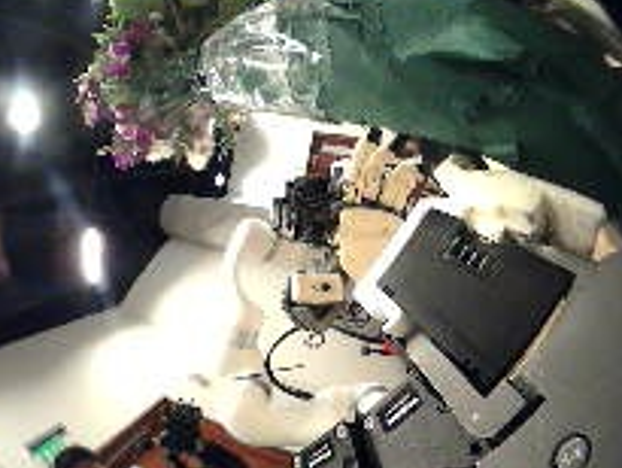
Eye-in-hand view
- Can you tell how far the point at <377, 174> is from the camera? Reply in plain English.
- From the look of it, the point at <377, 174> is 0.24 m from the camera.
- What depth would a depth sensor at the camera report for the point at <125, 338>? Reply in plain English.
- In this image, the depth of the point at <125, 338> is roughly 1.76 m.
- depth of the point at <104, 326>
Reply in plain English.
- The distance from the camera to the point at <104, 326> is 1.79 m.
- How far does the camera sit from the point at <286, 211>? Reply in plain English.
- The camera's distance to the point at <286, 211> comes out to 0.30 m.
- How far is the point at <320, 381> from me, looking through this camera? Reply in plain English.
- The camera's distance to the point at <320, 381> comes out to 1.83 m.
